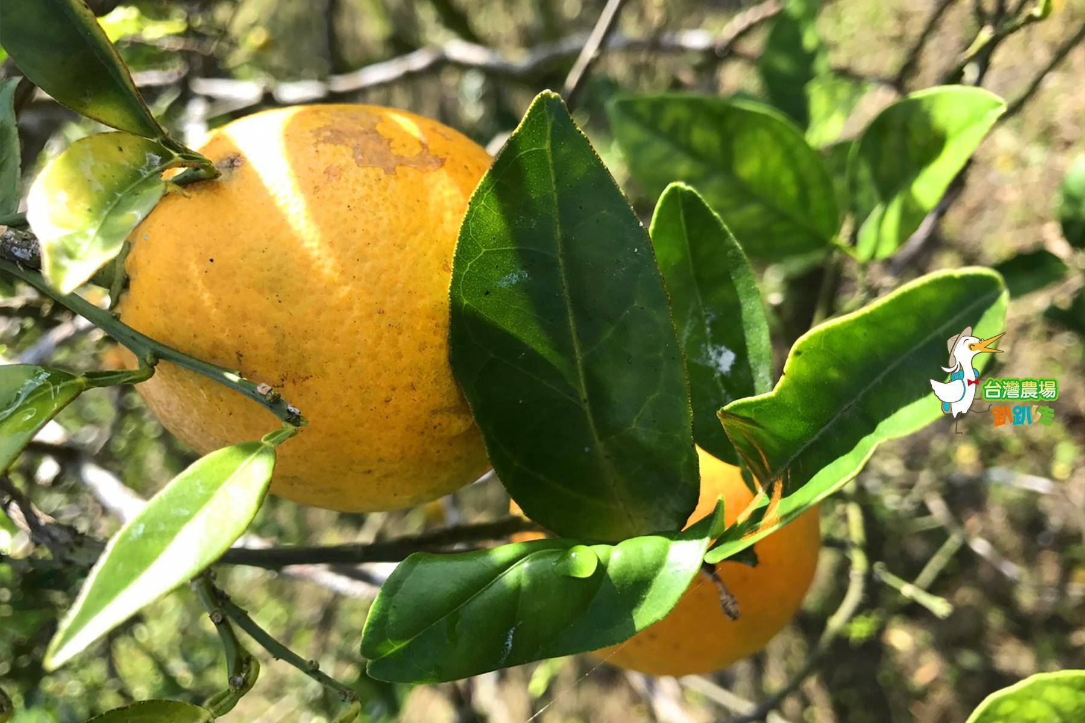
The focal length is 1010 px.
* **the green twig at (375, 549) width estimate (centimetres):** 0.5
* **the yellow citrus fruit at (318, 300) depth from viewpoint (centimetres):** 17.1
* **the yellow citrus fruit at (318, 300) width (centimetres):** 7.1
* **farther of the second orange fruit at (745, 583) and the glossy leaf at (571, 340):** second orange fruit
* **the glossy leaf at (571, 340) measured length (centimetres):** 7.6
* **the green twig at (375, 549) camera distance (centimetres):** 23.3
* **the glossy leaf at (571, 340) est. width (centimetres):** 3.8
